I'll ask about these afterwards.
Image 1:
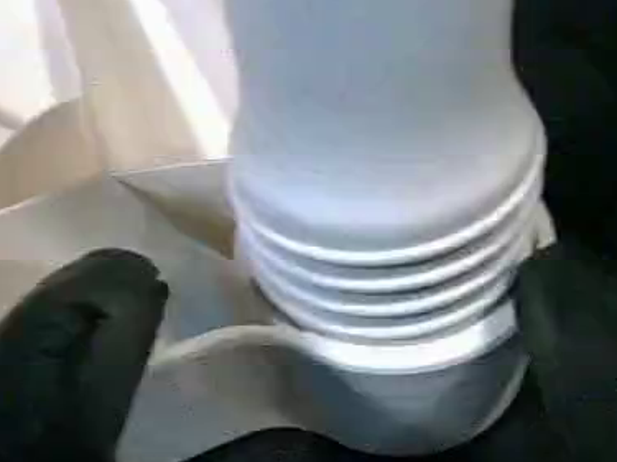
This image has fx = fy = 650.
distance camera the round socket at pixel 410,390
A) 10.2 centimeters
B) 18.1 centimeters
A
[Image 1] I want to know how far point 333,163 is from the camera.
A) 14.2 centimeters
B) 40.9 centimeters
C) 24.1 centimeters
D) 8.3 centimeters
D
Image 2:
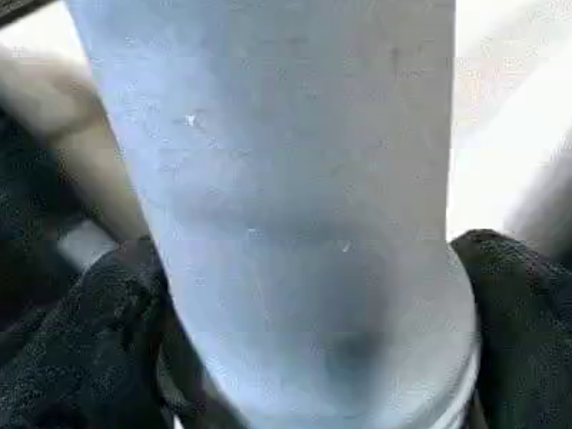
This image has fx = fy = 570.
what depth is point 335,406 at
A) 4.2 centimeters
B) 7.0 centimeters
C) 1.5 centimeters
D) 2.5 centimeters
B
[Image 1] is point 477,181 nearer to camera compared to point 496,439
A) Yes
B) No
A
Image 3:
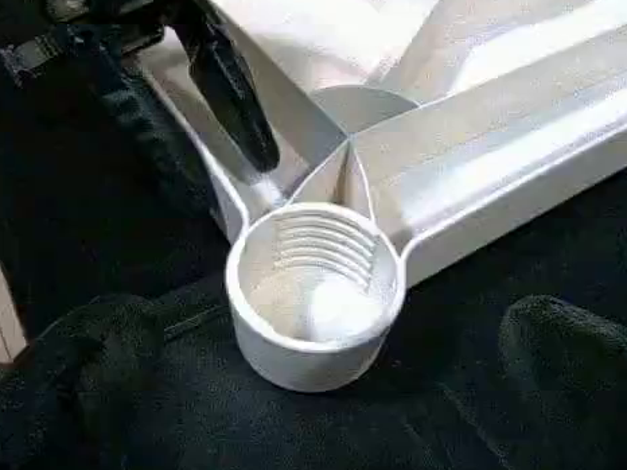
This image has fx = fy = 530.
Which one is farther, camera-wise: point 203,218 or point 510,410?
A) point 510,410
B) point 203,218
B
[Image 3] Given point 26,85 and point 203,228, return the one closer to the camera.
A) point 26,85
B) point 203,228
B
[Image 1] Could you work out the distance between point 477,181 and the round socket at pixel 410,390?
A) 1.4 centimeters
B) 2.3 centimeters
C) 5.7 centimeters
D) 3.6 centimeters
D
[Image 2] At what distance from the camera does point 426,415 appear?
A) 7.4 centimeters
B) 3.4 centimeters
A
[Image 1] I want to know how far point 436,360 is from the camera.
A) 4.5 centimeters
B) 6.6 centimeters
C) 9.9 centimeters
C
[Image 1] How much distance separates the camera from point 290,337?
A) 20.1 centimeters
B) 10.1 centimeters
B
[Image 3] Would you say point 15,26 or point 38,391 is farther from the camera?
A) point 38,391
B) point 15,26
B
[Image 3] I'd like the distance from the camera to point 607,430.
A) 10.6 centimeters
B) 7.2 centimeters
B
